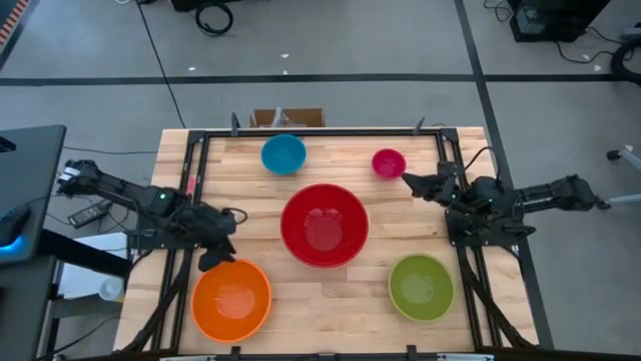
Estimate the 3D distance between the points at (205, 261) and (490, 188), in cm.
69.7
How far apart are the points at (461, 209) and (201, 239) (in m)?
0.66
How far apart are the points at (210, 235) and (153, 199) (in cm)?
16.1
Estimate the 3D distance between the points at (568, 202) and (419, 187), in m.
0.39
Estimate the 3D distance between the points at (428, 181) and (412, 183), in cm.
3.9
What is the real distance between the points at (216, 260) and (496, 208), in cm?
71.3
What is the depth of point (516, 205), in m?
0.82
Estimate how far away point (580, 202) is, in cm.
79.6
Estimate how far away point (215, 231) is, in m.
0.81
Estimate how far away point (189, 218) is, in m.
0.73
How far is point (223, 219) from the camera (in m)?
0.83
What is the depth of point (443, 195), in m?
0.73
